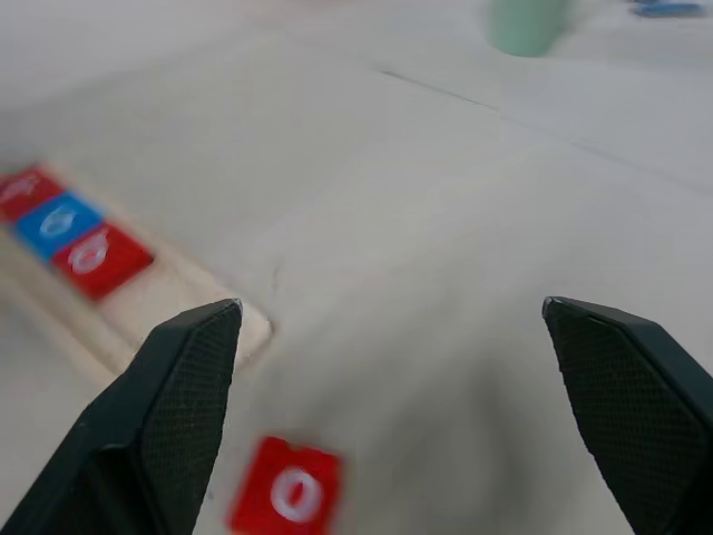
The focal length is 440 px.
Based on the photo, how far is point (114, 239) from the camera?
197 millimetres

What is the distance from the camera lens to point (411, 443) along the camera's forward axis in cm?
14.9

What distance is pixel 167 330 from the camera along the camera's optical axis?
0.075 metres

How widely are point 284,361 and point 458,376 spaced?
0.066 metres

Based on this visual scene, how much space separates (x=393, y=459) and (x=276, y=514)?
0.134ft

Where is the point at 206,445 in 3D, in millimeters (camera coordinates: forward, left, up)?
(79, 26, -32)

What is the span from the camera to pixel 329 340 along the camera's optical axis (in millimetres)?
177

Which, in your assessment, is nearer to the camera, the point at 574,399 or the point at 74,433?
the point at 74,433

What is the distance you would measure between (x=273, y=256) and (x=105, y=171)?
0.115 metres

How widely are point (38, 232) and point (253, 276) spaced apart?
0.335 ft

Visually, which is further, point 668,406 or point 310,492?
point 310,492

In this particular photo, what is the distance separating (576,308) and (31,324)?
0.200m

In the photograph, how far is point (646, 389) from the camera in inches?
2.70

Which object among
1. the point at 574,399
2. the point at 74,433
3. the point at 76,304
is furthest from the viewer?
the point at 76,304

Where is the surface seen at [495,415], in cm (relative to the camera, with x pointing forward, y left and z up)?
(15.0, -5.0, -5.1)

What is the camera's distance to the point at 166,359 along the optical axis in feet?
0.226

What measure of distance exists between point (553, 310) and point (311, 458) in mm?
89

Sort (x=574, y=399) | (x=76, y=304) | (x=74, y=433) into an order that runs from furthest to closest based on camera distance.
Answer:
(x=76, y=304) > (x=574, y=399) > (x=74, y=433)

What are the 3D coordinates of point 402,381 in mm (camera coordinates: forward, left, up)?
(164, -19, -43)

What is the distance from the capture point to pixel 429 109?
28.1 centimetres

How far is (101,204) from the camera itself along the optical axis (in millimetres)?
222

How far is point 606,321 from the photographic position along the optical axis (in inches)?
3.17

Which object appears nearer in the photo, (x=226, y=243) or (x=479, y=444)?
(x=479, y=444)
